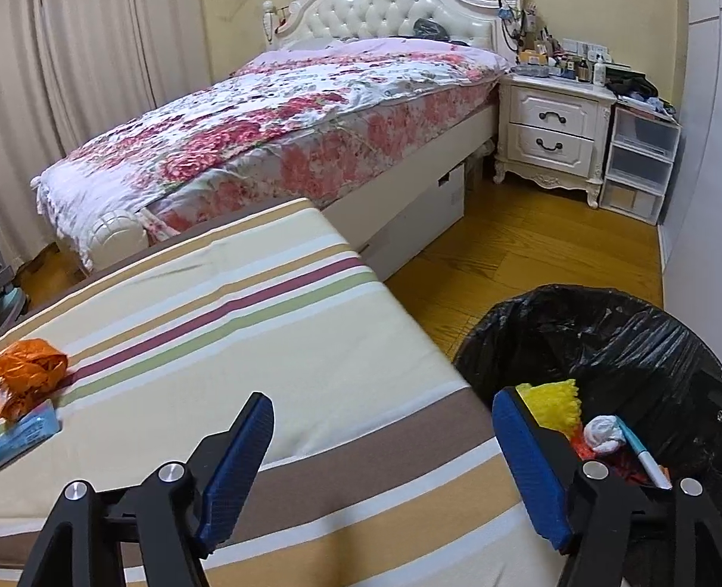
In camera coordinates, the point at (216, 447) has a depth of 8.6 cm.
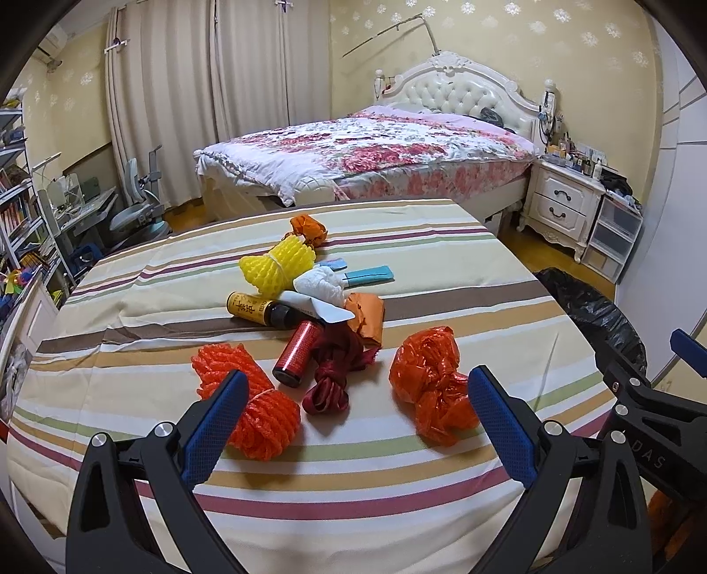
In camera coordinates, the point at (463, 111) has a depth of 178.9 cm.
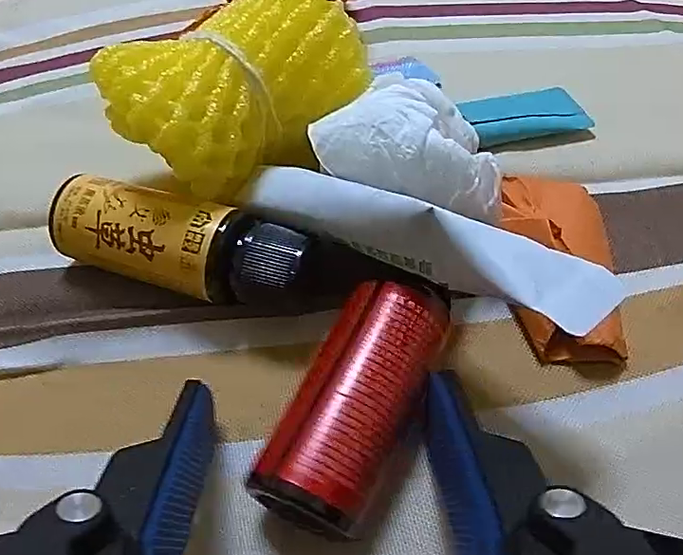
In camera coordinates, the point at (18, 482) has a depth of 11.4 cm.
